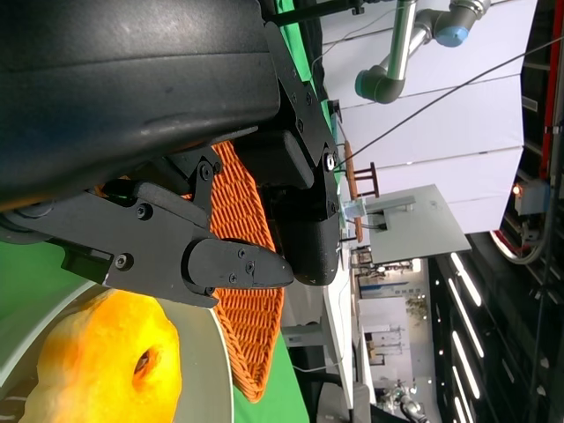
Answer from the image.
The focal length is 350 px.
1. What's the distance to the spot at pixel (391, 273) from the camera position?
552.7 cm
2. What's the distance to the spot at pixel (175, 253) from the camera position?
10.8 cm
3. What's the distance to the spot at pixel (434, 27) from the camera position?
138.1 cm
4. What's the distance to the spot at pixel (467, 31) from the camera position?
134.5 cm
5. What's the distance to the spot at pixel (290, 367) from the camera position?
75.2 cm
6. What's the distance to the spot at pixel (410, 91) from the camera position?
177.9 cm
